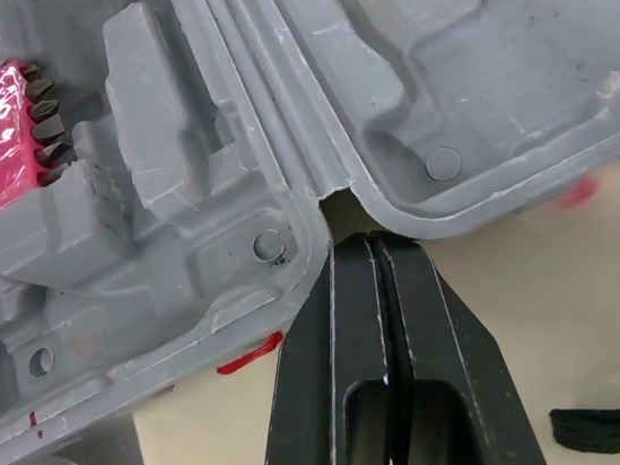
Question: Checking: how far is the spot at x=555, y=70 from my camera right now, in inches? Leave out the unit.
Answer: 4.0

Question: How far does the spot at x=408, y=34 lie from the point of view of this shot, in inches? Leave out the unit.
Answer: 4.5

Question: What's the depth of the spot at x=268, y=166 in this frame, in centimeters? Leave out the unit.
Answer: 9.5

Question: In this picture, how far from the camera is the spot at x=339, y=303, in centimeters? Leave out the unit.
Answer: 7.0

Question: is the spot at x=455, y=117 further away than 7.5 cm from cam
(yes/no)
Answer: yes

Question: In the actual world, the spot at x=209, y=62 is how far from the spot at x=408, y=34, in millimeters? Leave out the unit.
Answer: 52

